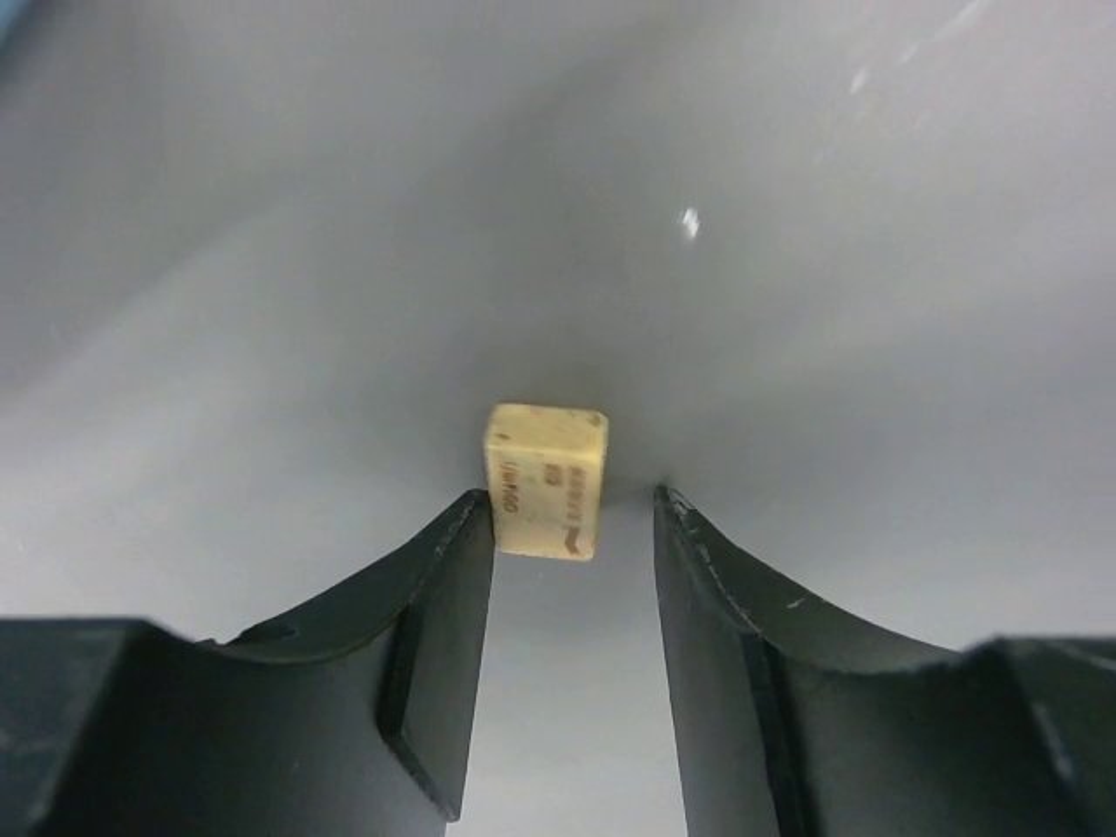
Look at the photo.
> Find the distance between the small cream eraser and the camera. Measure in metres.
0.134
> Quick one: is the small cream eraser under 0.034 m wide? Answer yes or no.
yes
